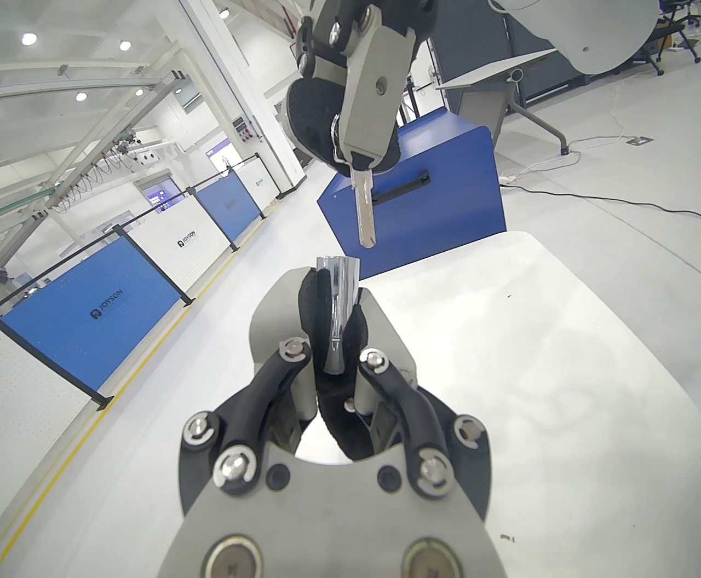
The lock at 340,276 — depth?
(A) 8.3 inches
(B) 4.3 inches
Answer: B
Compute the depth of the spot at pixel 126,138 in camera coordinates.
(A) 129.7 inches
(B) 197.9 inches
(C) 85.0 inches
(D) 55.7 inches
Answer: B
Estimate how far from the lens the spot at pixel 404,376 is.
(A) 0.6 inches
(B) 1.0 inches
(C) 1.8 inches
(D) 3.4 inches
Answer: D
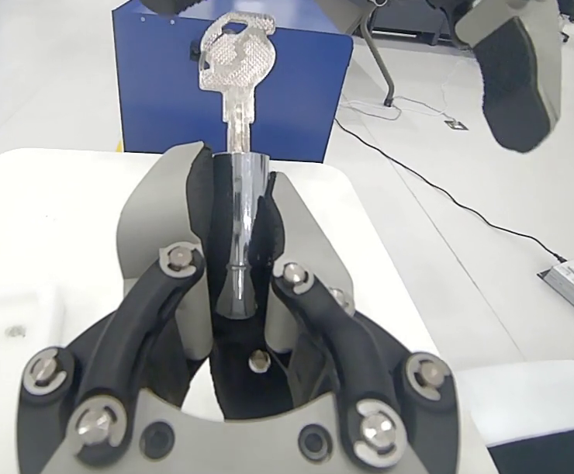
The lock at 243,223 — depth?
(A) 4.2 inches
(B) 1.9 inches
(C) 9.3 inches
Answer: A
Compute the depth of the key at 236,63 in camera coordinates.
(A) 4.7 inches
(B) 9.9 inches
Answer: A
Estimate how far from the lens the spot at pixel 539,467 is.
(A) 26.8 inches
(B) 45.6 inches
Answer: A
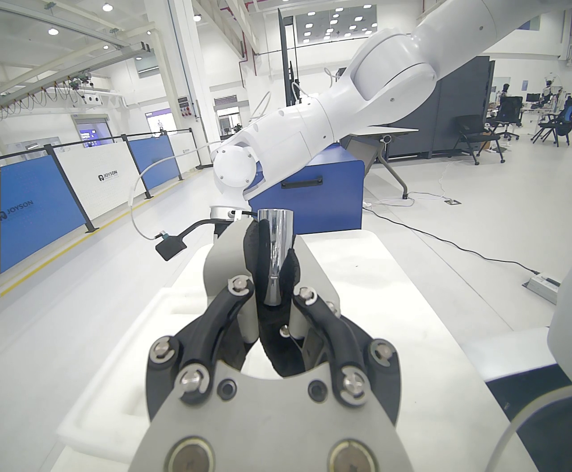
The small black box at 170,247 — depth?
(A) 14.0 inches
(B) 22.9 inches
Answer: A
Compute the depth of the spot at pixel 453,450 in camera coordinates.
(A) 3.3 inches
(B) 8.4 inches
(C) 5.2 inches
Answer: B
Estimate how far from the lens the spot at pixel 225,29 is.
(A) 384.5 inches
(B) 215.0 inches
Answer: B
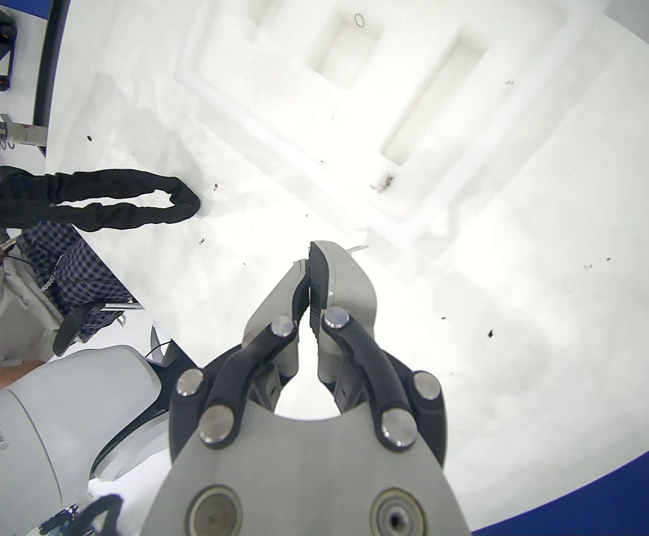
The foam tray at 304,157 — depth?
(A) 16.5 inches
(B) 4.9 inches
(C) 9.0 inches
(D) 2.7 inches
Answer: C
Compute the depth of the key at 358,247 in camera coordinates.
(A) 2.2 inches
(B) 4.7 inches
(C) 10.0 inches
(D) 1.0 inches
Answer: C
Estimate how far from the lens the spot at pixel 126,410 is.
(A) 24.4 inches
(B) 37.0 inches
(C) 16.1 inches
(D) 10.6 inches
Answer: C
